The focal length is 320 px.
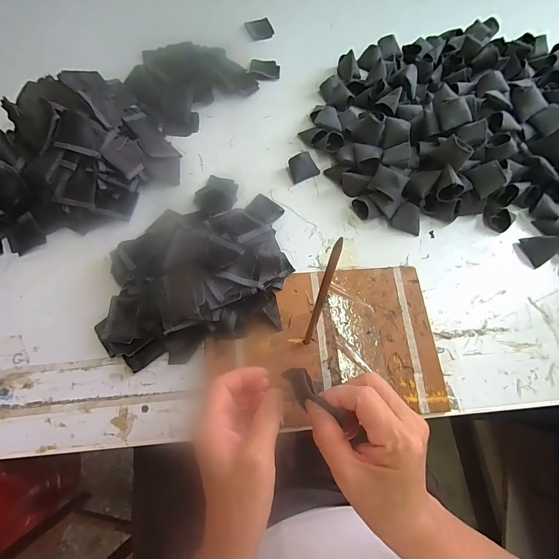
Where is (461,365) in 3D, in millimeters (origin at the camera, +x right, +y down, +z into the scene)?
(219, 104, 381)

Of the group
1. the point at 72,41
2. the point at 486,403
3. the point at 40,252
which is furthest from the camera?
the point at 72,41

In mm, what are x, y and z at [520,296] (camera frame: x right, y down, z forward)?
(319, 22, 418)

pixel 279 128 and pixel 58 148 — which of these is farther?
pixel 279 128

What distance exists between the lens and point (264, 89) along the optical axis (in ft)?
1.801

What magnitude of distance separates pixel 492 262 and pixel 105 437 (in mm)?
532

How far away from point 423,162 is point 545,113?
0.658 feet

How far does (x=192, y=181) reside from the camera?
1.550ft

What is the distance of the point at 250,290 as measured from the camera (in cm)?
36.5

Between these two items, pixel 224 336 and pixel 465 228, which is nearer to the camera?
pixel 224 336

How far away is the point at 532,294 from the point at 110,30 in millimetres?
891

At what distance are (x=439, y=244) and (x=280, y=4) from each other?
1.943ft

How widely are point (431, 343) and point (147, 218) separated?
1.350 ft

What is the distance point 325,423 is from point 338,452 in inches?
0.79

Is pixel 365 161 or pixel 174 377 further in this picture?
pixel 365 161

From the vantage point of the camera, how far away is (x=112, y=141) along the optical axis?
1.375ft

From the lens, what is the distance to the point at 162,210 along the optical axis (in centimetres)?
45.4

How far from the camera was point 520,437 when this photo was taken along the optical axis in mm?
858

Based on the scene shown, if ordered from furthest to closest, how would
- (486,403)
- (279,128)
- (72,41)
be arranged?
(72,41), (279,128), (486,403)

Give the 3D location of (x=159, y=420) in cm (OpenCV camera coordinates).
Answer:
(-13.4, 15.8, 35.3)

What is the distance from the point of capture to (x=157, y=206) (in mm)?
454

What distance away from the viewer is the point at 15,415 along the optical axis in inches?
13.83

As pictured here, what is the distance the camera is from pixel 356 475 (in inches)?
8.13
